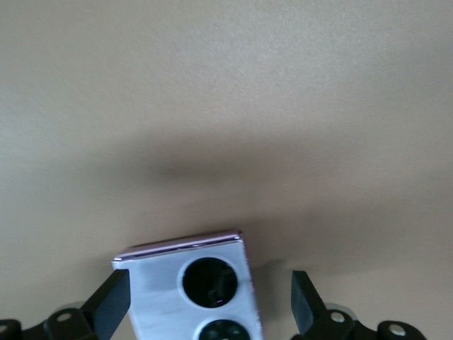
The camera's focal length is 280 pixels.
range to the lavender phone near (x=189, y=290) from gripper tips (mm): 17
